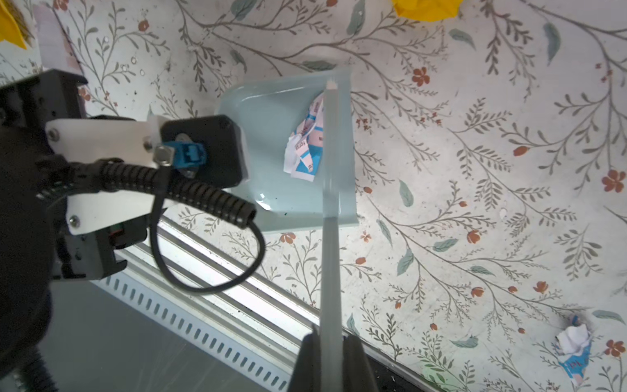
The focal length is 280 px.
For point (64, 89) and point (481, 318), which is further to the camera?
point (481, 318)

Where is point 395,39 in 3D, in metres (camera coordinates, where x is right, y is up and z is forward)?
(0.066, 0.117, 0.216)

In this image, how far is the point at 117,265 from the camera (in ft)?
0.536

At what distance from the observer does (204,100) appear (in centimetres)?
26.4

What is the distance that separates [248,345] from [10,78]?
36.0cm

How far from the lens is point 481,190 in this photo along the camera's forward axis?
0.767ft

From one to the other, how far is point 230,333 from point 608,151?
40.7 centimetres

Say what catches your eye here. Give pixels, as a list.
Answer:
- brush (330,211)

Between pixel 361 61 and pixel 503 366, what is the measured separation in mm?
323

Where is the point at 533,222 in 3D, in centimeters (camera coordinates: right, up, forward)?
(19.7, -2.2, 23.2)

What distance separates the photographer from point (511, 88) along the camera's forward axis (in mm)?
208

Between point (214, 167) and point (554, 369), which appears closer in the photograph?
point (214, 167)

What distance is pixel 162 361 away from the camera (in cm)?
37.5

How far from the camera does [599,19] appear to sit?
0.184 m

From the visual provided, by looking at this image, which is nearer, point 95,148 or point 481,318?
point 95,148

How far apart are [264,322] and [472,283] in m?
0.231

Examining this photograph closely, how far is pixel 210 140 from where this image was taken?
13.2 cm

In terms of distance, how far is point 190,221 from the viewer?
305 mm
